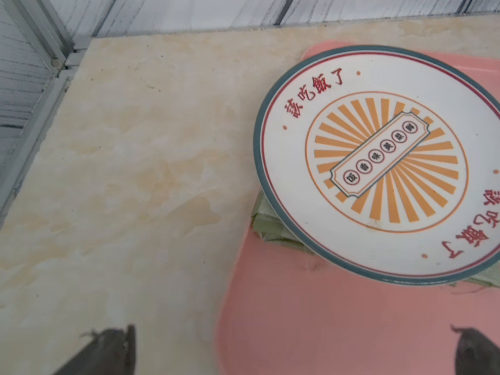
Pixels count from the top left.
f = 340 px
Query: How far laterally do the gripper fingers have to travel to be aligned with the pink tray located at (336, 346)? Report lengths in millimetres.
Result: From here, 34 millimetres to the right.
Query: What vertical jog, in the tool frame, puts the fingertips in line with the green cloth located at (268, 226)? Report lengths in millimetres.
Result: Move 61 millimetres down.
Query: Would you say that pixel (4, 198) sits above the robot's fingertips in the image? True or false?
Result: True.
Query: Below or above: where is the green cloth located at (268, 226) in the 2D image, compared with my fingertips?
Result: The green cloth located at (268, 226) appears above the fingertips in the 2D image.
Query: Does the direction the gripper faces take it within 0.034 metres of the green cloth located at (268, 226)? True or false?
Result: False.
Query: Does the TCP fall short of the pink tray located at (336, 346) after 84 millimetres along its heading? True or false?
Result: False.
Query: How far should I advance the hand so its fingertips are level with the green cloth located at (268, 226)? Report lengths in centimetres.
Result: 11.8 centimetres more.
